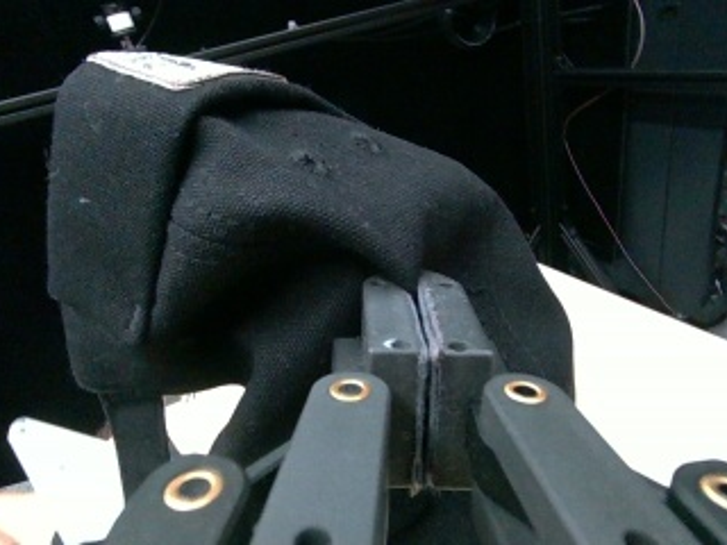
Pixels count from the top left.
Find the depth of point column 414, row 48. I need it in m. 1.281m
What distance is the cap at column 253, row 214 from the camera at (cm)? 9.0cm
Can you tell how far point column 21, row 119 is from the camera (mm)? 925mm
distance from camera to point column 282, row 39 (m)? 1.091m
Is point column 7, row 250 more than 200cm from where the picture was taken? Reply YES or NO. NO
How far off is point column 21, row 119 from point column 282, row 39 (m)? 0.548m
